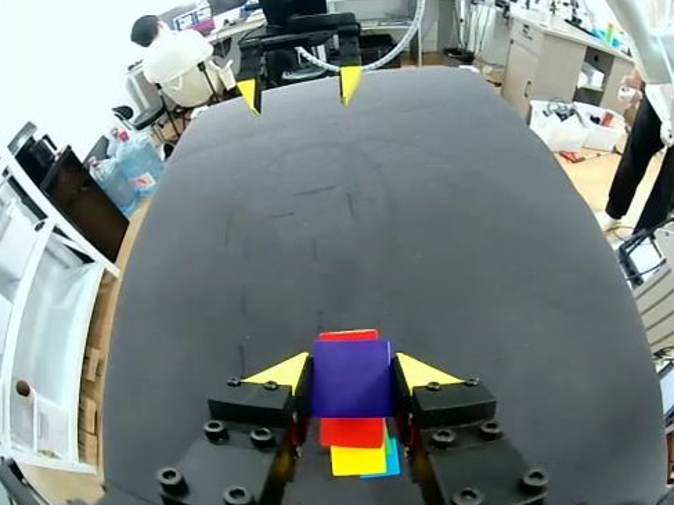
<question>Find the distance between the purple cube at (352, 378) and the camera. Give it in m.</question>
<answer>0.099</answer>
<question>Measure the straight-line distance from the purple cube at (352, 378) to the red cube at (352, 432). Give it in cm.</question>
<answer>4.6</answer>
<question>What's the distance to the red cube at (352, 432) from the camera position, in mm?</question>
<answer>121</answer>
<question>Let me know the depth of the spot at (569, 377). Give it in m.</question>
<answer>0.199</answer>
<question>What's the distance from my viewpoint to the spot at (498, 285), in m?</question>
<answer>0.268</answer>
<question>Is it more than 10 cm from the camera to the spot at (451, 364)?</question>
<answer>yes</answer>
